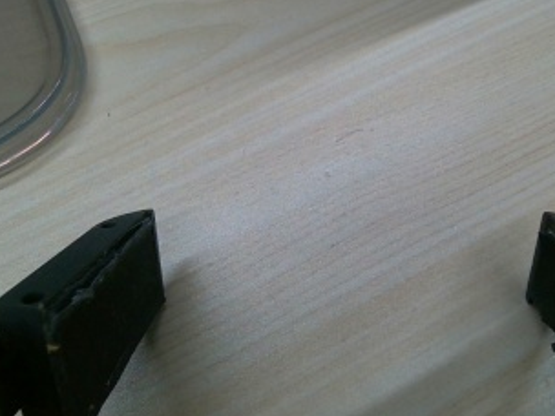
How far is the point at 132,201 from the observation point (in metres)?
0.115

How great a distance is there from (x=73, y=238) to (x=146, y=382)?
0.044 m

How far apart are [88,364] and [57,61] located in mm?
107

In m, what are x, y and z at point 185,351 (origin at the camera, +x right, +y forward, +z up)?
(-0.022, 0.096, -0.034)

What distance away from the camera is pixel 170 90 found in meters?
0.133

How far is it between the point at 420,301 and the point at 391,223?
22 millimetres

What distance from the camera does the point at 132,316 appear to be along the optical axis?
77 mm

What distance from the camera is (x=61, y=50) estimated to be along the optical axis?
5.31 inches

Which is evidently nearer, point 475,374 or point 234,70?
point 475,374

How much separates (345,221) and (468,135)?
4.8 cm

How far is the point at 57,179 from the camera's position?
120mm

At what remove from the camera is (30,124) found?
0.120 metres

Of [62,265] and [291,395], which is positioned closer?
[62,265]

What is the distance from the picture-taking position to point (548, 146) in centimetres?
11.2

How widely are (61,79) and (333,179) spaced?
0.294 ft

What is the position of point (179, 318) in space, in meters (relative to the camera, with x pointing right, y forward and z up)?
(-0.024, 0.099, -0.027)

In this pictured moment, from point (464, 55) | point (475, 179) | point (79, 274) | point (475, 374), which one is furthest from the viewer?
point (464, 55)

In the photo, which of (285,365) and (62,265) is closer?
(62,265)

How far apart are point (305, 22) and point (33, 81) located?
0.094 m

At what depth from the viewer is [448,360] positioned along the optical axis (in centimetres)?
8.9

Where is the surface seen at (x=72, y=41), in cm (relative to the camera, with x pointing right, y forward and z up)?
(-6.9, 14.0, 5.7)

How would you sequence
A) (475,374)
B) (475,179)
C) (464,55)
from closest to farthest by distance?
(475,374) → (475,179) → (464,55)

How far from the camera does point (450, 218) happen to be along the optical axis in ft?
0.344
